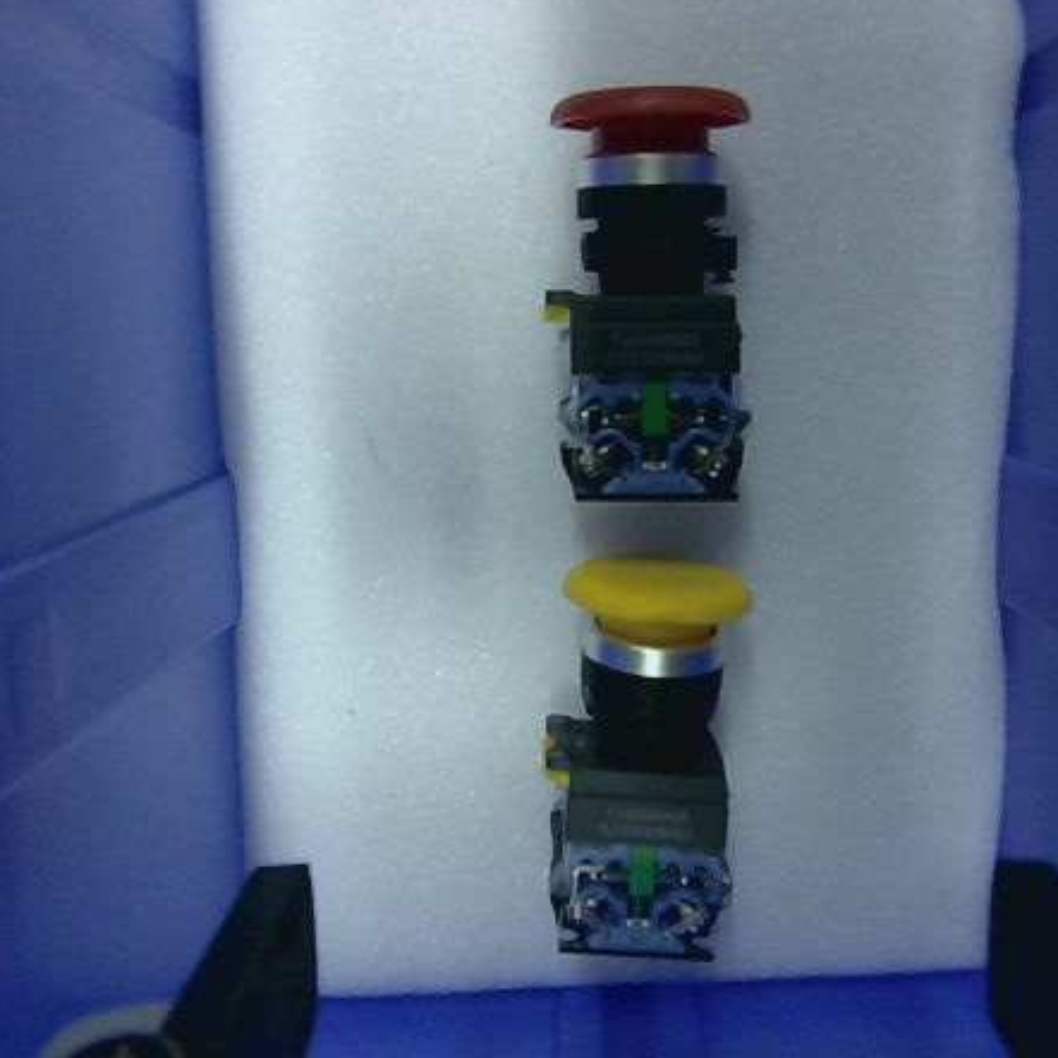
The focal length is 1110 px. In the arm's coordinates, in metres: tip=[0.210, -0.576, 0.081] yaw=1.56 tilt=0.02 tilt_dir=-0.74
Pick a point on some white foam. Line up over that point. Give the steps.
White foam: at (391, 53)
Spot straight below the gripper: (647, 772)
Offset right in the image ~ -0.048 m
Offset up in the image ~ 0.135 m
Image right, in the arm's axes = (cos(yaw), sin(yaw)) = (cos(1.56), sin(1.56)) = (0.011, 1.000)
Image up, in the arm's axes = (-sin(yaw), cos(yaw)) = (-1.000, 0.011)
Move = offset right * image right + offset up * image up = -0.048 * (0.011, 1.000) + 0.135 * (-1.000, 0.011) = (-0.136, -0.047) m
Target = tip + move = (0.210, -0.576) + (-0.136, -0.047) = (0.074, -0.623) m
Distance to move = sqrt((-0.136)**2 + (-0.047)**2) = 0.144 m
Lined up before moving (within 0.02 m)? 0.144 >= 0.02, so no
